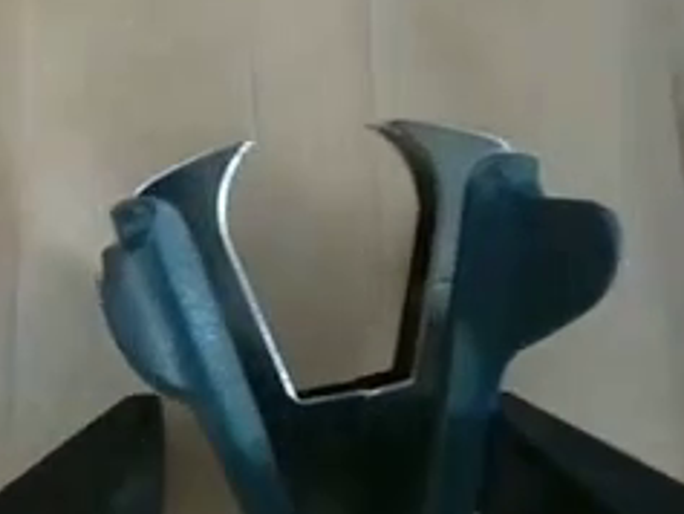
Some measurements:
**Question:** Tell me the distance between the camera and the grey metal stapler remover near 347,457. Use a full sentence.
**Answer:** In this image, the depth of the grey metal stapler remover near 347,457 is roughly 10.0 centimetres.

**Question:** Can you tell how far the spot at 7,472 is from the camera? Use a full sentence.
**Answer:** The camera's distance to the spot at 7,472 comes out to 10.7 centimetres.

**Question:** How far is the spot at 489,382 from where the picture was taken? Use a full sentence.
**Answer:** Looking through the camera, the spot at 489,382 is about 10.1 centimetres away.

